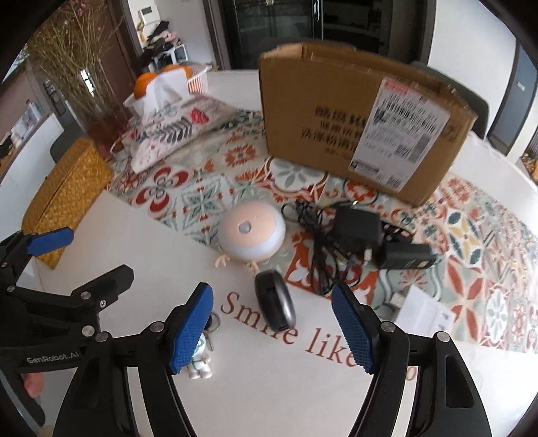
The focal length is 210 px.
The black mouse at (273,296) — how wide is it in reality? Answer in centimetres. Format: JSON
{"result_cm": 2.5}

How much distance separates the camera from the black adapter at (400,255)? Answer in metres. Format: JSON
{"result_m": 0.179}

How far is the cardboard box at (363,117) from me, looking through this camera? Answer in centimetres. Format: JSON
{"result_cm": 17.5}

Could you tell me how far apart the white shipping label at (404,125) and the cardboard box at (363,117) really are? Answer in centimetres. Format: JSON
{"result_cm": 4.4}

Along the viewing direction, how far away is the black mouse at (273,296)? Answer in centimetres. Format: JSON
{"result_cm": 15.1}

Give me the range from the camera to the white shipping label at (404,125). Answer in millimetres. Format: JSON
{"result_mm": 156}

